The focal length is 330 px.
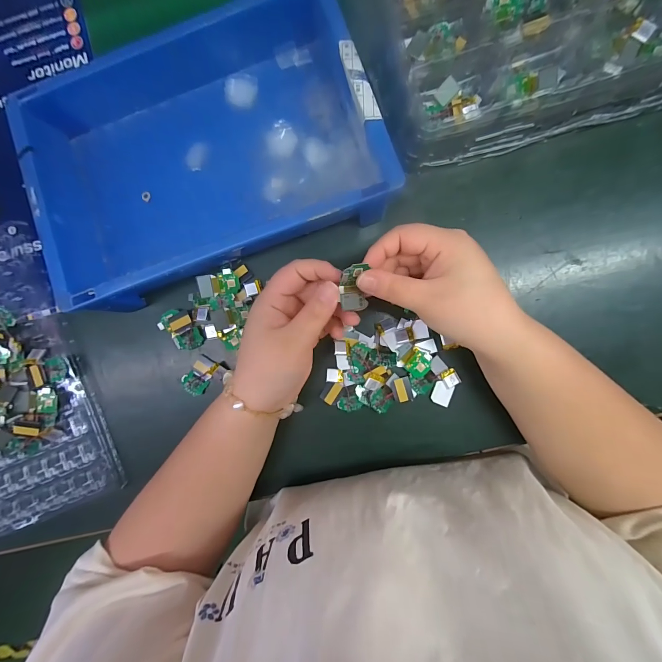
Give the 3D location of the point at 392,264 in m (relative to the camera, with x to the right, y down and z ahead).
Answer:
(0.048, -0.054, 0.261)

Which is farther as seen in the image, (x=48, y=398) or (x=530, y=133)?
(x=48, y=398)

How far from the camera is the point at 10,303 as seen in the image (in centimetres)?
34.3

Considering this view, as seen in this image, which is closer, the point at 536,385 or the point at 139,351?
the point at 536,385

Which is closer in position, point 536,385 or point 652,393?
point 536,385

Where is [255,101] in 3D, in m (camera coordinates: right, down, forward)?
(-0.075, -0.227, 0.316)

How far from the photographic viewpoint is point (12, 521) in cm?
35.7

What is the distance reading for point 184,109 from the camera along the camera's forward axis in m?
0.328

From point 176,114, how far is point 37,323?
0.855 ft

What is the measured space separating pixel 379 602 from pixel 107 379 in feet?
1.061

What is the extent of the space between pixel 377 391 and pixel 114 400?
27.5cm

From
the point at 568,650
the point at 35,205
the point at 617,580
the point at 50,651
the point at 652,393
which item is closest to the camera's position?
the point at 568,650

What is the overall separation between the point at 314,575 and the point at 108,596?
159 millimetres

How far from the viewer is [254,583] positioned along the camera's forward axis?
212 millimetres

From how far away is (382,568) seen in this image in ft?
0.658

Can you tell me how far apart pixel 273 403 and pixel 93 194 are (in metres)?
0.281

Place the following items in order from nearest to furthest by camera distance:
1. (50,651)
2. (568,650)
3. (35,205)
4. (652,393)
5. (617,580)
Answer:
(568,650) < (617,580) < (50,651) < (35,205) < (652,393)

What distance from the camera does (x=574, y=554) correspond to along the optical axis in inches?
7.82

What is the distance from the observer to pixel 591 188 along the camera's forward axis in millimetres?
325

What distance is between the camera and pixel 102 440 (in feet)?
1.117

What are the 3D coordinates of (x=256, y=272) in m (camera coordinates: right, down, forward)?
(-0.075, -0.060, 0.330)

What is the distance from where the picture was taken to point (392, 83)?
279 millimetres

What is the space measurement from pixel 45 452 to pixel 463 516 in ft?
1.305
